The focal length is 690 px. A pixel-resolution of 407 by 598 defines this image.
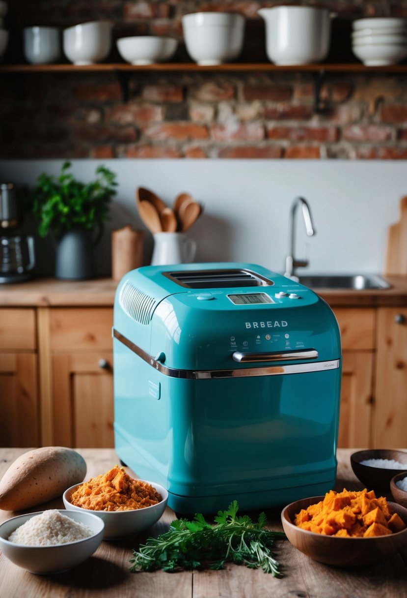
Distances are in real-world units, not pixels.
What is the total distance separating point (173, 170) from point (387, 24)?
3.51ft

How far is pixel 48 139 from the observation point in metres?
3.09

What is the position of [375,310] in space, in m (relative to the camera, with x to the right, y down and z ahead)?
(0.66, 0.04, 2.64)

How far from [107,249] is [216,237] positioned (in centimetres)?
50

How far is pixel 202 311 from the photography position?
1.10 meters

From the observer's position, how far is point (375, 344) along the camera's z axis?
8.71 ft

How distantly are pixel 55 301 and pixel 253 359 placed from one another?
1634mm

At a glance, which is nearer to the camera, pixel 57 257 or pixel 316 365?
pixel 316 365

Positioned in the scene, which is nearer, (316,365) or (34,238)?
(316,365)

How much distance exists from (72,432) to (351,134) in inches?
69.6

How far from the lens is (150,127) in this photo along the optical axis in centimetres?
307

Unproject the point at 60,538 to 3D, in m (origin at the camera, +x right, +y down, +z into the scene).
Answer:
(-0.19, 0.32, 0.91)

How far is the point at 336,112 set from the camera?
10.1ft

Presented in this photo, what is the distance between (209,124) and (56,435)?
149 cm

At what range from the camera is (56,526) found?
36.5 inches

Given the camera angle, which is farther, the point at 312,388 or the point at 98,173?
the point at 98,173

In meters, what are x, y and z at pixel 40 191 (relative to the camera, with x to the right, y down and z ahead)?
(-0.69, -0.45, 2.92)

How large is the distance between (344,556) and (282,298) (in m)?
0.44

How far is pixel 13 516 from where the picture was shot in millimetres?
1118

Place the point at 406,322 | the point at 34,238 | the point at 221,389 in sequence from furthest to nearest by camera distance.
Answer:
1. the point at 34,238
2. the point at 406,322
3. the point at 221,389

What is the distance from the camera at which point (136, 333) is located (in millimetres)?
1267

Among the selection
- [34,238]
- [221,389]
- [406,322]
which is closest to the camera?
[221,389]

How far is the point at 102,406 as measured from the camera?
105 inches
